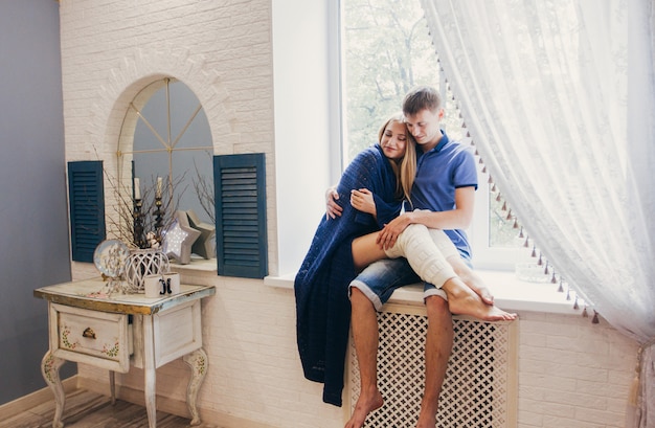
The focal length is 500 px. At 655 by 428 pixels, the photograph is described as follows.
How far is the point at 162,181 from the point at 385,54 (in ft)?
4.76

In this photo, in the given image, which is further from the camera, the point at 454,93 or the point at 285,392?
the point at 285,392

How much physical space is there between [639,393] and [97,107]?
2.98 metres

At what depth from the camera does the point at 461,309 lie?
6.05 ft

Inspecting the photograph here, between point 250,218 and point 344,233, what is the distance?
564 millimetres

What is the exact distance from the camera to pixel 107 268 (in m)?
2.61

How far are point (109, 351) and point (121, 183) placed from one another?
1.06 metres

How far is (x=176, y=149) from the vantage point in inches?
113

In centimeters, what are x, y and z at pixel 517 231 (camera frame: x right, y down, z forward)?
(94, 9, 250)

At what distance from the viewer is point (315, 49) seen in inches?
107

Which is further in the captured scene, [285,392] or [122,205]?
[122,205]

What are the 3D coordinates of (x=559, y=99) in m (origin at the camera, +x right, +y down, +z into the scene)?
(0.80, -0.39, 1.75)

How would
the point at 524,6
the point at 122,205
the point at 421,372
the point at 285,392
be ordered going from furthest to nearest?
the point at 122,205
the point at 285,392
the point at 421,372
the point at 524,6

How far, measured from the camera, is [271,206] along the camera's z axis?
248 centimetres

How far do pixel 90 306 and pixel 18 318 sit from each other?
2.50 ft

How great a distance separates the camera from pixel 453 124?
8.40ft

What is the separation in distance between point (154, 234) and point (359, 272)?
1.09 metres

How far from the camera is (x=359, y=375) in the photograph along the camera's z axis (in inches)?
88.2

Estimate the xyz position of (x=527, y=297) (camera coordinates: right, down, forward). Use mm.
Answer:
(771, 322, 1942)

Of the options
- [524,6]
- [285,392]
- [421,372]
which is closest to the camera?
[524,6]

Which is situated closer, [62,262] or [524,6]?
[524,6]

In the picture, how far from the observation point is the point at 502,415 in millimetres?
1989

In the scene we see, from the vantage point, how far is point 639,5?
1633 millimetres
